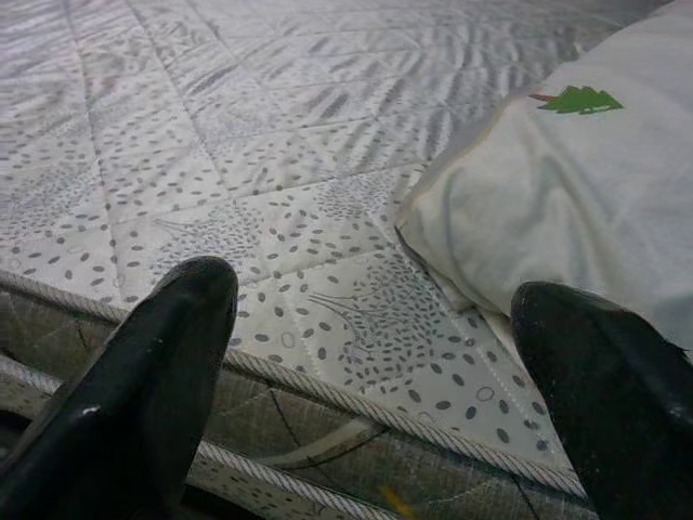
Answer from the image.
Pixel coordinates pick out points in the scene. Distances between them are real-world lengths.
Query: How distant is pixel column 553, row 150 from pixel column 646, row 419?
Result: Around 8.7 inches
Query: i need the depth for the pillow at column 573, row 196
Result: Around 9.1 inches
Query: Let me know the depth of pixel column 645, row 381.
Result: Around 2.4 inches
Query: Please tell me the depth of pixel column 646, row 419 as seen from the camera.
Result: Around 2.4 inches
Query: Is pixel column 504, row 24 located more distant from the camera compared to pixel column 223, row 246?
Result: Yes
